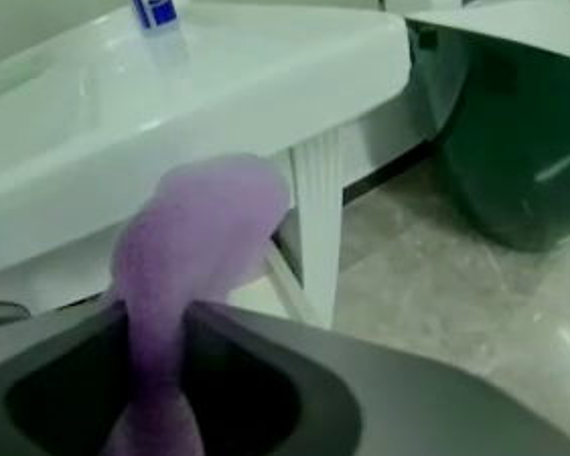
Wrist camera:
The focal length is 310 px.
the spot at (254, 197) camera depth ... 4.6 inches
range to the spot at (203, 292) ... 4.2 inches
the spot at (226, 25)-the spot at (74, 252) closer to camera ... the spot at (74, 252)
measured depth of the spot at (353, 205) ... 44.4 inches
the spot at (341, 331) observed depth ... 34.0 inches
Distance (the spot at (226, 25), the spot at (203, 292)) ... 12.1 inches
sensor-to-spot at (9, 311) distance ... 3.8 inches
